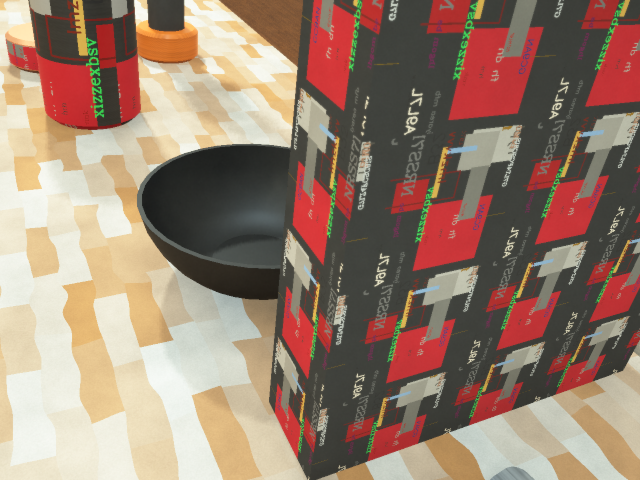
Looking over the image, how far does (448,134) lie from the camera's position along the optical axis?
204mm

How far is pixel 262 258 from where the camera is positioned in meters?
0.42

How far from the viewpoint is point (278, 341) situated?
11.57 inches

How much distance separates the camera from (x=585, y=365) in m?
0.35

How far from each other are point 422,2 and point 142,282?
0.28 meters

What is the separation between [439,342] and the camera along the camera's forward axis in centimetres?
27.0

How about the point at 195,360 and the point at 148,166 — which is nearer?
the point at 195,360

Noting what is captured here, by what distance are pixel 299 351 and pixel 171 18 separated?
57.6 cm

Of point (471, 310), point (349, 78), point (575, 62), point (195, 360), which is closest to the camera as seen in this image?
point (349, 78)

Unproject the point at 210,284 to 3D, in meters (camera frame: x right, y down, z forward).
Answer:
(-0.063, 0.026, 0.354)

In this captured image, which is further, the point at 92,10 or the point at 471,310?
the point at 92,10

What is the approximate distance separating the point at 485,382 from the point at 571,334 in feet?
0.18

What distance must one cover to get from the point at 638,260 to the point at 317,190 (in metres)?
0.18

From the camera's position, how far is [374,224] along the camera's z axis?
0.21 meters

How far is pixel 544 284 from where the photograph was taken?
0.28m

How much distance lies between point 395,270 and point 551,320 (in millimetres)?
115

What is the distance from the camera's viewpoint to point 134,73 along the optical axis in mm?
571

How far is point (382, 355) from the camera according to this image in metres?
0.26

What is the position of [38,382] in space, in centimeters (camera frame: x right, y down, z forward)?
(-14.7, 7.5, 32.0)

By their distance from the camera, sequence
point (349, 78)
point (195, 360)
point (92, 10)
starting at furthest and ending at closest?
point (92, 10), point (195, 360), point (349, 78)

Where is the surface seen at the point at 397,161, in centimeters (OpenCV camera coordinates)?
(2.5, -2.6, 20.1)

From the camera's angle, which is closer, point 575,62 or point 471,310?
point 575,62

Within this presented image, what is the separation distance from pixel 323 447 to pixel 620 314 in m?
0.18
